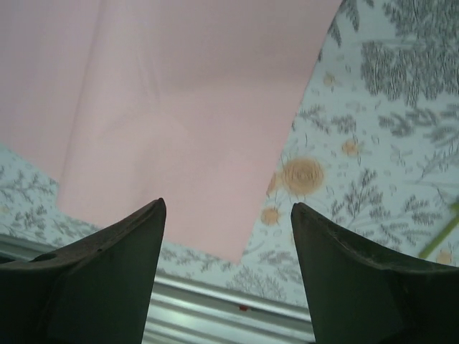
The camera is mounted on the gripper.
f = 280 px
- Would lining up on the sheet at (375, 165) mean heading right? Return a boolean.
- True
- How far does the TCP still need to travel forward to reach the level of the sheet at (375, 165)? Spell it out.
- Nine centimetres.
